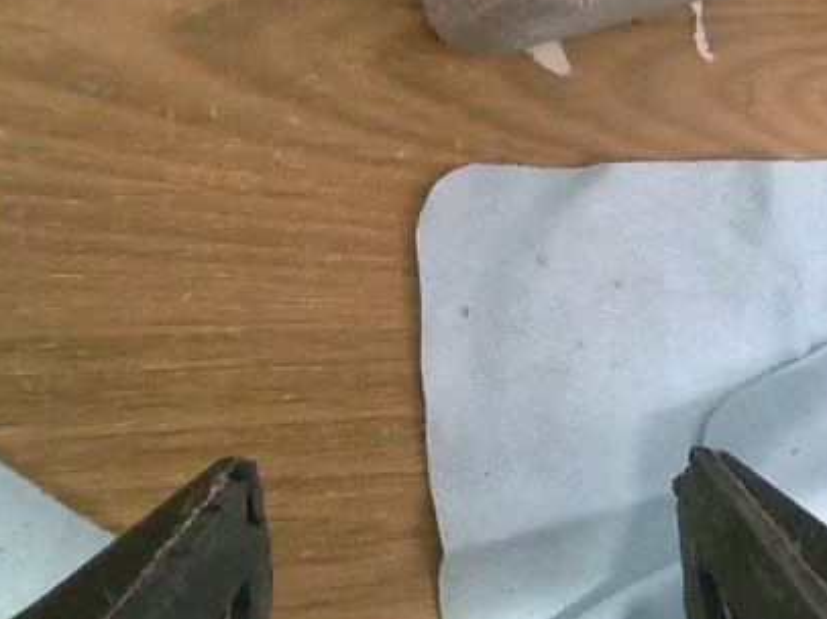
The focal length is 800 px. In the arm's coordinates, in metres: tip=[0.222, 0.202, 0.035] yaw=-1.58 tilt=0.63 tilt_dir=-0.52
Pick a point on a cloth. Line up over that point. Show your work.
Cloth: at (815, 320)
Where the gripper would land: (417, 462)
Gap right in the image ≈ 0.077 m
Gap up in the image ≈ 0.020 m
Image right, in the arm's axes = (cos(yaw), sin(yaw)) = (cos(-1.58), sin(-1.58)) = (-0.009, -1.000)
Image up, in the arm's axes = (-sin(yaw), cos(yaw)) = (1.000, -0.009)
Move = gap right × image right + gap up × image up = 0.077 × (-0.009, -1.000) + 0.020 × (1.000, -0.009) = (0.019, -0.077) m
New position = tip + move = (0.222, 0.202) + (0.019, -0.077) = (0.241, 0.125) m
Distance to move = √(0.019² + (-0.077)²) = 0.079 m
Lined up before moving (within 0.02 m)? 0.079 ≥ 0.02, so no
